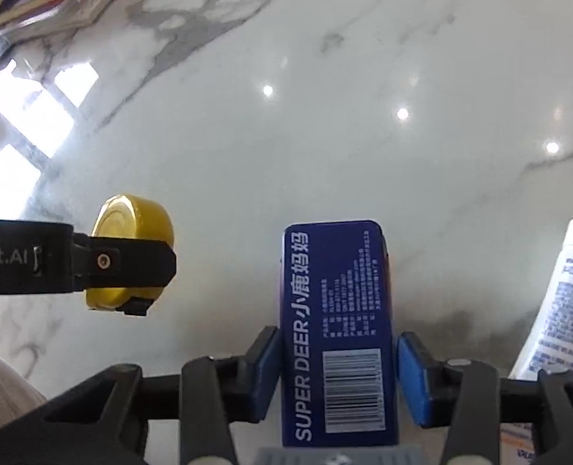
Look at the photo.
**Question:** I'd like to know the distance between the point at [2, 62] and the blue box at pixel [337, 310]. Round it. Tell me briefly.
**Answer:** About 0.55 metres apart.

**Question:** Estimate the distance between the camera and the point at [47, 439]. Round it. Tell me briefly.
**Answer:** Looks like 0.06 metres.

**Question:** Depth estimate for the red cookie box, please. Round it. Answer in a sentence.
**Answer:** I can't see the red cookie box here.

